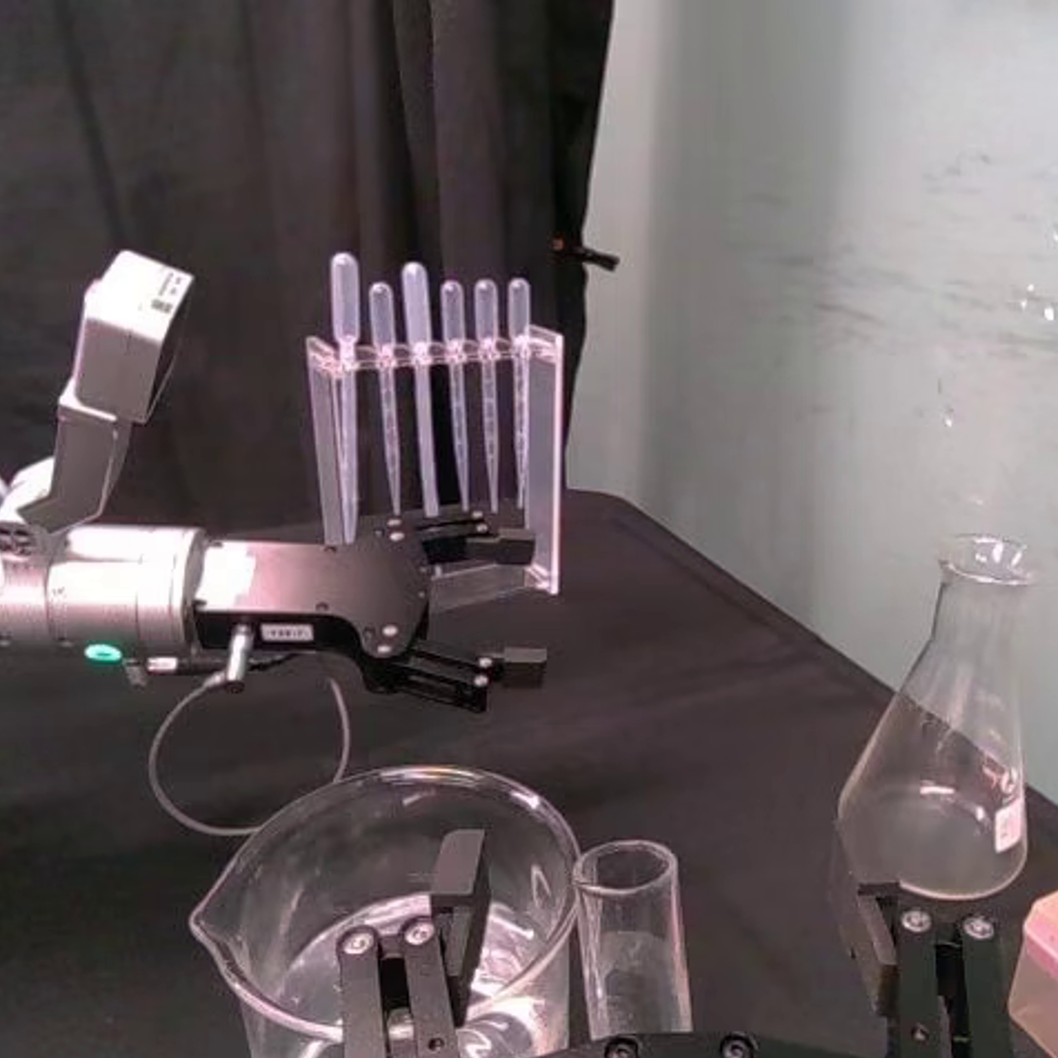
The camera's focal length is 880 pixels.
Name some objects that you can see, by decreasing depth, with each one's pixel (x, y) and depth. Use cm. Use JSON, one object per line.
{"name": "plastic transfer pipette", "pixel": [518, 323], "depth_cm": 59.0}
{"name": "plastic transfer pipette", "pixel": [452, 296], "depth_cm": 55.6}
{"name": "plastic transfer pipette", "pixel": [414, 276], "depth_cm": 53.8}
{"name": "plastic transfer pipette", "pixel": [381, 298], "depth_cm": 53.5}
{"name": "plastic transfer pipette", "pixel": [345, 285], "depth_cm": 51.2}
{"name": "glass beaker", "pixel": [932, 805], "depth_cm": 38.2}

